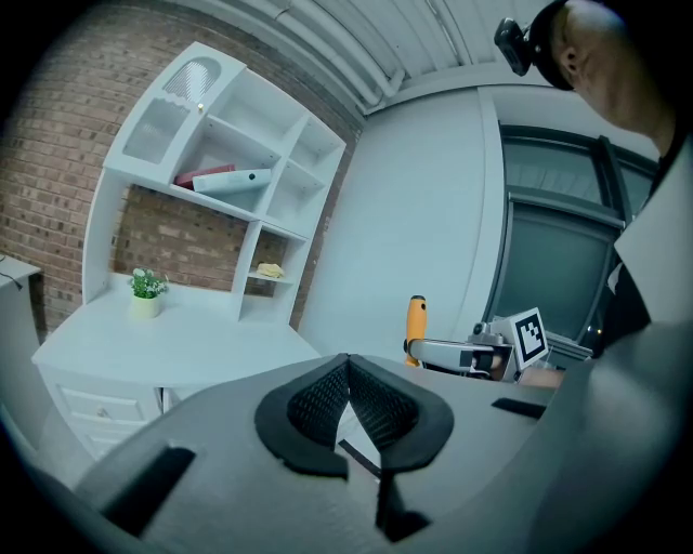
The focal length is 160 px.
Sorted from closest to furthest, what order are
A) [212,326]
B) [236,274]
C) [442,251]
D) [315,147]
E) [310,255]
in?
1. [212,326]
2. [442,251]
3. [236,274]
4. [315,147]
5. [310,255]

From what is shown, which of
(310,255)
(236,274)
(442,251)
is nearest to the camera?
(442,251)

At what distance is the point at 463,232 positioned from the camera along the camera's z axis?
665mm

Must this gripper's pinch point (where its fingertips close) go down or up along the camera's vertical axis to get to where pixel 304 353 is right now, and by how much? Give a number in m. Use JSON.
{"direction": "down", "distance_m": 0.300}

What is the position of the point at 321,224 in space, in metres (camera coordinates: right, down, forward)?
(-0.205, -0.402, 1.268)

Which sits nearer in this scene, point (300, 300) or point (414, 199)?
point (414, 199)

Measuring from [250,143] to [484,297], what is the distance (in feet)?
4.019

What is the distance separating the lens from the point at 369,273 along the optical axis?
0.976 metres

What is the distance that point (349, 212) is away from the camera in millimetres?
1187

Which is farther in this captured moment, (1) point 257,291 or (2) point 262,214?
(1) point 257,291

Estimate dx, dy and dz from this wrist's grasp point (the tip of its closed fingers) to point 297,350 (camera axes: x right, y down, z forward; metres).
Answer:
(-0.231, 0.288, 0.574)

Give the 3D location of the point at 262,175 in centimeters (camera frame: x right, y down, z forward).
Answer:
(-36.7, -43.2, 60.6)

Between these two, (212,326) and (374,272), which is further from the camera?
(374,272)

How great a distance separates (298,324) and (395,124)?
6.123ft

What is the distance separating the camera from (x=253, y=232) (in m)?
0.699

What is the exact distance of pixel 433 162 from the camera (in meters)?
0.802

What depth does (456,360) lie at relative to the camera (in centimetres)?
15.5

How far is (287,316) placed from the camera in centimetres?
89.6

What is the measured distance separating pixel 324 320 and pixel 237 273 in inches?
25.92

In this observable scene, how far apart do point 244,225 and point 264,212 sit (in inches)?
12.38

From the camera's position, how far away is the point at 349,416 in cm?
42.1

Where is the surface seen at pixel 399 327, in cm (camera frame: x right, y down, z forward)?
(27.0, 27.3, 80.0)

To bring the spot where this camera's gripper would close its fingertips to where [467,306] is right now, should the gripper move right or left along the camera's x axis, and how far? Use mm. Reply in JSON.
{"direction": "right", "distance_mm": 510}

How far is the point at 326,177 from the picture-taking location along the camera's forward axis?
879 millimetres

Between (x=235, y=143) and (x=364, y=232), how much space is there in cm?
88.3

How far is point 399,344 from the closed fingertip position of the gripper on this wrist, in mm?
784

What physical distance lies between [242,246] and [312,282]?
62.4 cm
